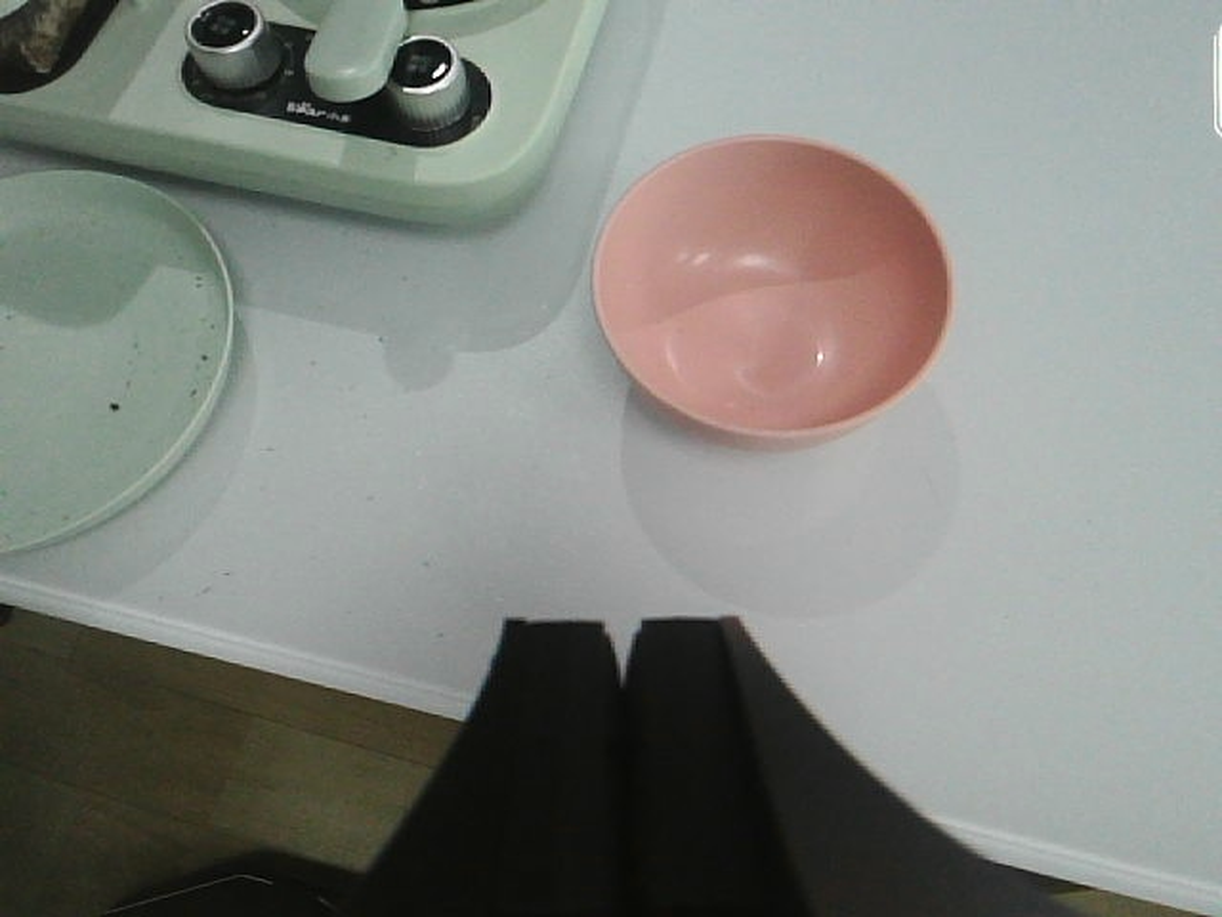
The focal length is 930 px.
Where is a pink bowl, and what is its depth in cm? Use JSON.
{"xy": [774, 277], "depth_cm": 39.9}
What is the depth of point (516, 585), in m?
0.366
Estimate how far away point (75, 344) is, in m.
0.411
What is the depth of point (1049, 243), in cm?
42.6
